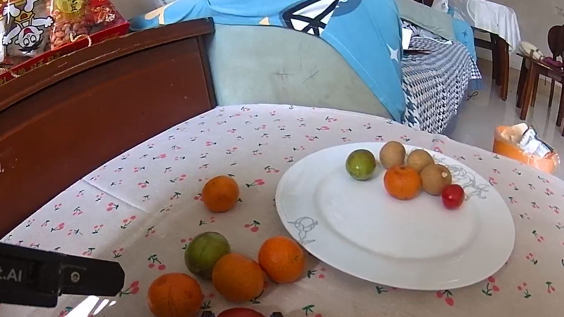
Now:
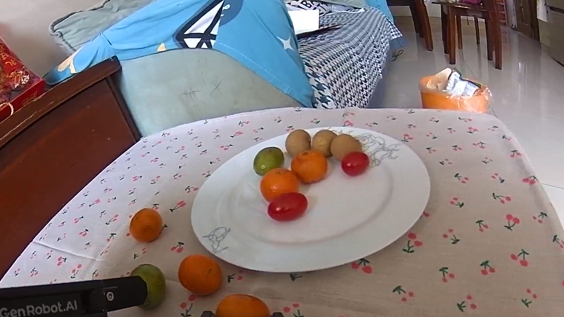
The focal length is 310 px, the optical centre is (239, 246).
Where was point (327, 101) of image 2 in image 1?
[413, 121]
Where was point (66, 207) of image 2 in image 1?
[126, 154]
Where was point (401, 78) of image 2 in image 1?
[471, 120]
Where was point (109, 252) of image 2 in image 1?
[171, 211]
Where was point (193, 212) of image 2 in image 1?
[279, 194]
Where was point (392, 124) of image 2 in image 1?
[479, 164]
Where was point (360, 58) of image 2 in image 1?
[443, 89]
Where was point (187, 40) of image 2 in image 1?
[294, 21]
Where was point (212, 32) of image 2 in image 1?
[323, 20]
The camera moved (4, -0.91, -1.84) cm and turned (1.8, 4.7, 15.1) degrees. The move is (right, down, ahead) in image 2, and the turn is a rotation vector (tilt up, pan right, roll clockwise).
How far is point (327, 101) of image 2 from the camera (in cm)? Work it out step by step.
In image 1: (413, 121)
Lens distortion: too large to triangulate
Depth ≈ 44.4 cm
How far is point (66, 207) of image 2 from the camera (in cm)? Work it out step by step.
In image 1: (126, 154)
Lens distortion: too large to triangulate
Depth ≈ 40.7 cm
